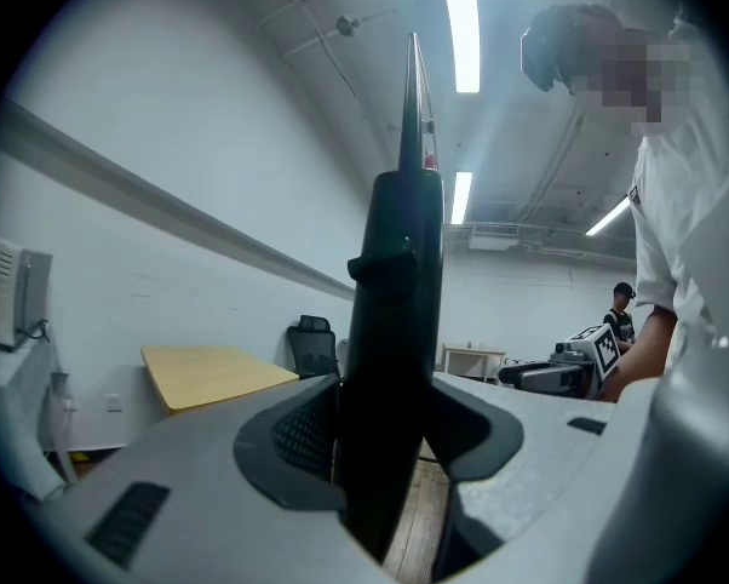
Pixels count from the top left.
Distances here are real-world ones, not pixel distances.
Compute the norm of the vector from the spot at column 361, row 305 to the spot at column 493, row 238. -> roughly 430 centimetres
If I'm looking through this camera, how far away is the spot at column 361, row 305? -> roughly 9 centimetres
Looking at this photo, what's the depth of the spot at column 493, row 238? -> roughly 324 centimetres
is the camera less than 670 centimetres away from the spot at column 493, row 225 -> yes
